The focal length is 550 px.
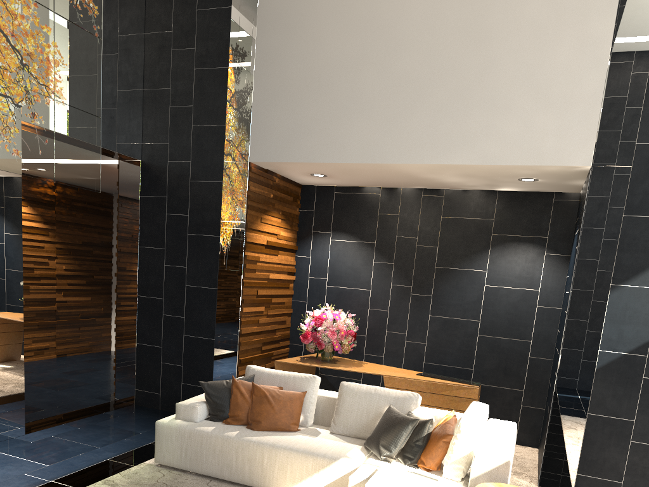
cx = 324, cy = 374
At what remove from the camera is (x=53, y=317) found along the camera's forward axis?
886 centimetres

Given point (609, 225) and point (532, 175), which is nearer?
point (609, 225)

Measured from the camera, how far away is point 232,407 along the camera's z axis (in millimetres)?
4615

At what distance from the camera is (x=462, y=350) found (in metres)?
6.35

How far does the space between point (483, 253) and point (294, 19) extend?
3.04m

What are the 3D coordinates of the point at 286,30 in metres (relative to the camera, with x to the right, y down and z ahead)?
(-0.37, -3.32, 5.28)

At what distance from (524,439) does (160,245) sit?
468 centimetres

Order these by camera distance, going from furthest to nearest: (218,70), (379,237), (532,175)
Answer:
1. (379,237)
2. (218,70)
3. (532,175)

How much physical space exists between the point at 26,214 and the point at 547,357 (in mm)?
7539

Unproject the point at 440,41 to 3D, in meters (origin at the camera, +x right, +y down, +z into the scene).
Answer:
(1.02, -2.92, 4.79)

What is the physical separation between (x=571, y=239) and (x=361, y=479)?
3.82m

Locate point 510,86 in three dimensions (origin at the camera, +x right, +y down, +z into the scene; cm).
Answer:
(158, -245, 464)

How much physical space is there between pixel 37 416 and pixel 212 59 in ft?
13.6

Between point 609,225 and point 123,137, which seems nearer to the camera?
point 609,225

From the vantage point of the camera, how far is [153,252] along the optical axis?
6190 millimetres

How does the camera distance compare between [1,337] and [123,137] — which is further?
[123,137]

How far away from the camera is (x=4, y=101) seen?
355 centimetres

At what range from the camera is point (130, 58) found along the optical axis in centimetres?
572

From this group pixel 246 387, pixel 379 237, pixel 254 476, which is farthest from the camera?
pixel 379 237

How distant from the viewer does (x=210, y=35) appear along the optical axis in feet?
18.3

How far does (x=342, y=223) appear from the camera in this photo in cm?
667

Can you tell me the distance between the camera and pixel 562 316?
539 cm

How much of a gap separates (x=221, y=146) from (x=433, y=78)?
2.22 metres
